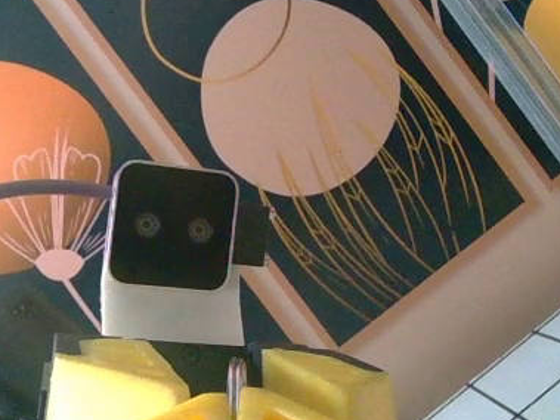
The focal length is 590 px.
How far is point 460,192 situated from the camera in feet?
2.541

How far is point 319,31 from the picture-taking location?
75.0 cm

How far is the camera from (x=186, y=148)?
72.5 cm

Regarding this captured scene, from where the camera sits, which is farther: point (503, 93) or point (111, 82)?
point (503, 93)

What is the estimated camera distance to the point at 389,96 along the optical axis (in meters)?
0.763

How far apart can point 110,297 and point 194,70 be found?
57.2 cm

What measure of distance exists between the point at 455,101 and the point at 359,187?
167mm

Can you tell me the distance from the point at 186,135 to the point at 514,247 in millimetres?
444

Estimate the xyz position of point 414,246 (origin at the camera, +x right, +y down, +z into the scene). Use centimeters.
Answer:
(17.0, 4.6, 76.5)

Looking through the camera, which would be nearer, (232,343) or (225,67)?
(232,343)

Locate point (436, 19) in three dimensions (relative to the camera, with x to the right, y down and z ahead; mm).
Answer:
(199, -244, 770)

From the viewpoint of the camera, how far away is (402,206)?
0.764 meters

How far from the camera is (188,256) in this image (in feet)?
0.659

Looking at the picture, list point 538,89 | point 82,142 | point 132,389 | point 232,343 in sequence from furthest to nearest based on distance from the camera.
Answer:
point 538,89
point 82,142
point 232,343
point 132,389

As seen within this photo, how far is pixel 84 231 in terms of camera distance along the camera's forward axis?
2.307ft

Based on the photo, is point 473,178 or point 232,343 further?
point 473,178

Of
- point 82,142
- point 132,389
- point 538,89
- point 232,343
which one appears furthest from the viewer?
point 538,89

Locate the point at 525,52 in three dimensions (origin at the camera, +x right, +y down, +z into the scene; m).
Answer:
(0.304, -0.197, 0.757)

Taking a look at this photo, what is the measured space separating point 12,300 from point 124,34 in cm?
53.4

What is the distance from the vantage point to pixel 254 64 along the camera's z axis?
0.738m

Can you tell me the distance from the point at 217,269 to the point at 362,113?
1.924 feet

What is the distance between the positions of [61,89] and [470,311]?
58.4cm

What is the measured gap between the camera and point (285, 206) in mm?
743
